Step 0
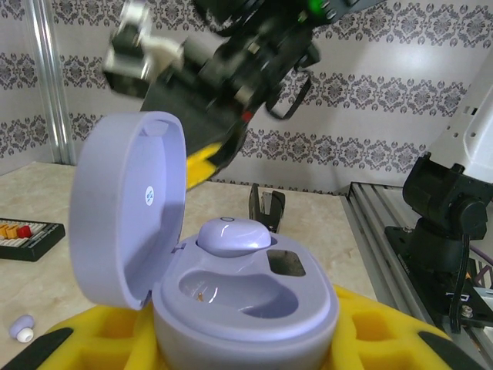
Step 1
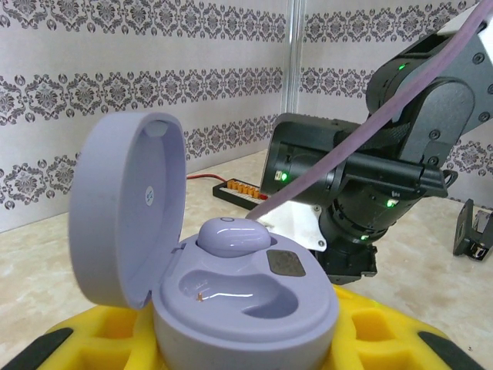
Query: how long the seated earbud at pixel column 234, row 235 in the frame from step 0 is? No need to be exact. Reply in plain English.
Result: I'd guess 20 mm.
